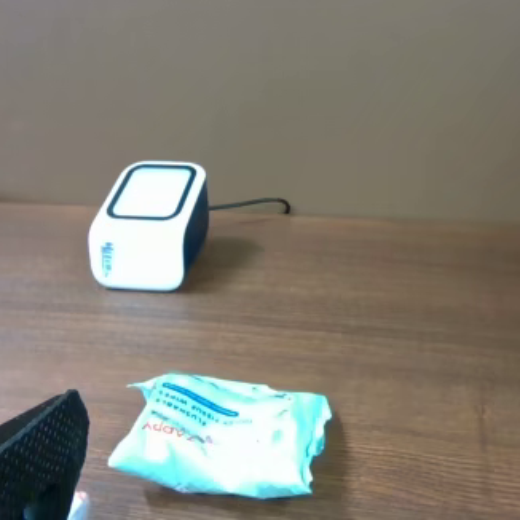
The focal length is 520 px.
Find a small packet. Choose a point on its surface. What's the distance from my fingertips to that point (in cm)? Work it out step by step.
Where the fingertips would meet: pixel (335, 421), depth ≈ 9.5 cm
Small packet: pixel (225, 434), depth ≈ 28.9 cm
Forward = object depth - fingertip depth = 28.9 - 9.5 = 19.4 cm
Right of the fingertips ≈ -6.2 cm
Down from the fingertips ≈ 7.9 cm
Straight-line distance = sqrt(forward^2 + right^2 + down^2) = sqrt(19.4^2 + (-6.2)^2 + 7.9^2) = 21.8 cm
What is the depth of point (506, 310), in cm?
45.6
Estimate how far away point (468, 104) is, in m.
0.564
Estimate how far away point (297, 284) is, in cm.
49.5
